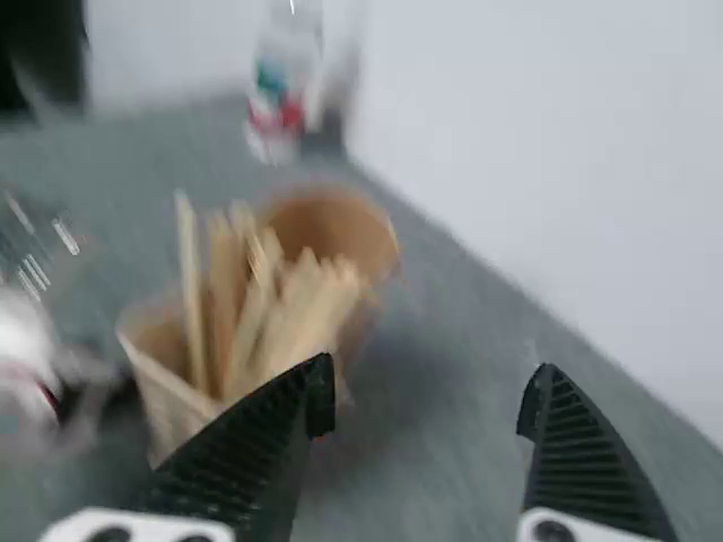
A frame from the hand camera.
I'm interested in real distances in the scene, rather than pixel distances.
How far is it from the spot at pixel <542, 330> over to the spot at pixel <653, 399>? Answer: About 10.9 cm
How far is it from the spot at pixel <338, 63> over to the spot at pixel <310, 136>? Answer: About 10.8 cm
How far is it from the spot at pixel <101, 481> over to the spot at pixel <89, 451>? Answer: About 2.4 cm
In this picture, how far from the camera is the spot at pixel <89, 451>? Answer: About 34.7 cm
Give me the depth of the spot at pixel <653, 399>. Answer: About 46.0 cm
